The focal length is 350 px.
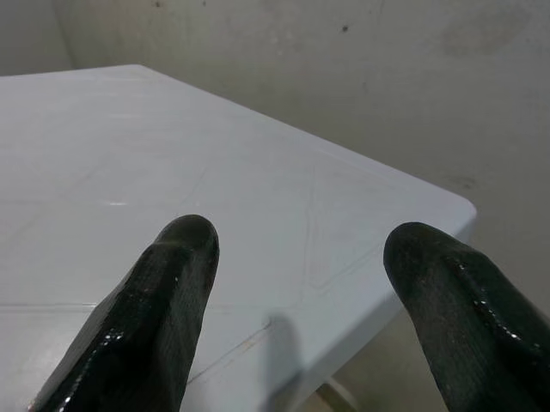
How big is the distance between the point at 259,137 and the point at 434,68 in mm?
232

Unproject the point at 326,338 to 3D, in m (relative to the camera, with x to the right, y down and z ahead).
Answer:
(0.028, 0.077, 0.204)

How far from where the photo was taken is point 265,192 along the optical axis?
13.47 inches

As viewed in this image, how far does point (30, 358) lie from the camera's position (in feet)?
0.619

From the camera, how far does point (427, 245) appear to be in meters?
0.086

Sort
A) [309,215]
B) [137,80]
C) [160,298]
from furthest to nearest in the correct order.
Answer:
[137,80] → [309,215] → [160,298]

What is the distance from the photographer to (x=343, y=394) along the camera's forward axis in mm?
861

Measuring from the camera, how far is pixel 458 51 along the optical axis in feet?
1.325

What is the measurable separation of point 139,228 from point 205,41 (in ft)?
2.161

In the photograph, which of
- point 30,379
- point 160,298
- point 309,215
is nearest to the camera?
point 160,298

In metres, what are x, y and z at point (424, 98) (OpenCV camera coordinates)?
(0.190, -0.140, 0.452)

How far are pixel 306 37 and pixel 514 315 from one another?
1.883ft

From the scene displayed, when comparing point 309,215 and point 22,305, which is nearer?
point 22,305

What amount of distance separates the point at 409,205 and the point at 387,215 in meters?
0.031

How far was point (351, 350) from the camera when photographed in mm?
218

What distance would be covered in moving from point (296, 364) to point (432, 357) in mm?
123

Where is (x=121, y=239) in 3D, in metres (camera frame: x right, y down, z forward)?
(-0.122, 0.026, 0.276)

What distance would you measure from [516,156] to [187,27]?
0.743 m

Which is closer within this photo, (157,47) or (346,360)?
(346,360)

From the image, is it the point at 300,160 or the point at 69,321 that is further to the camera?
the point at 300,160

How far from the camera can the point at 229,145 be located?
435mm

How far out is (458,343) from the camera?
6.9 centimetres

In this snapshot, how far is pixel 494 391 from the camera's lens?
6.1 cm
